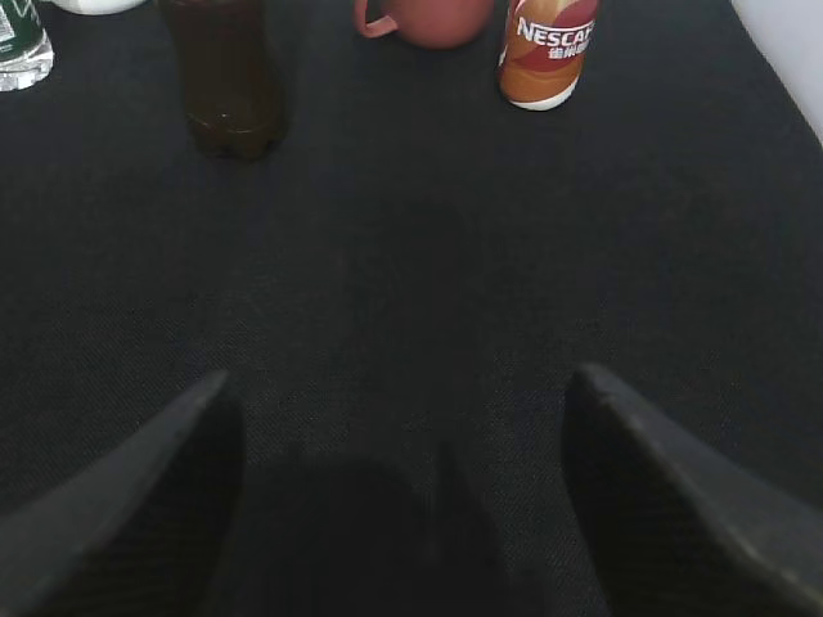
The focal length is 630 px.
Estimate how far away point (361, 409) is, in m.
0.267
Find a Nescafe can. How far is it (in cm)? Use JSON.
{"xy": [551, 52], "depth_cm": 35.1}
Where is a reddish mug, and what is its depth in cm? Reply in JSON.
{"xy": [425, 19], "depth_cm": 39.6}
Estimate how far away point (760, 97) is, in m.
0.401
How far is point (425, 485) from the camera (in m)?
0.250
